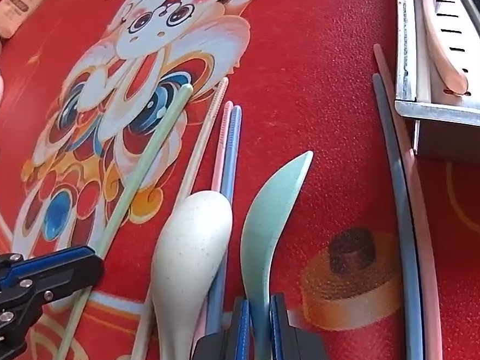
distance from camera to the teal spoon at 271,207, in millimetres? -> 129 millimetres.
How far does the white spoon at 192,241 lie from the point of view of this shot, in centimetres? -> 14.2 centimetres.
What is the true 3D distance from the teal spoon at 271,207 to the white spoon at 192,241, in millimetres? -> 38 millimetres.
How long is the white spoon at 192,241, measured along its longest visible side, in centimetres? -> 7.4 centimetres.
